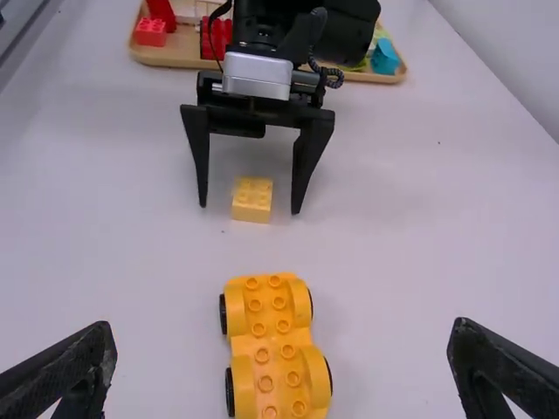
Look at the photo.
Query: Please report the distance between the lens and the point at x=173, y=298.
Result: 0.247 m
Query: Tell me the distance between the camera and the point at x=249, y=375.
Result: 0.193 m
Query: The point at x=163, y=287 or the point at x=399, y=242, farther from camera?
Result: the point at x=399, y=242
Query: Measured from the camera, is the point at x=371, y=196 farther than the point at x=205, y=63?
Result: no
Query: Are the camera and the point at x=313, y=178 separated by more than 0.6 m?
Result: no
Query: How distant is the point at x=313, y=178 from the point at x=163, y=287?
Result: 0.175 m
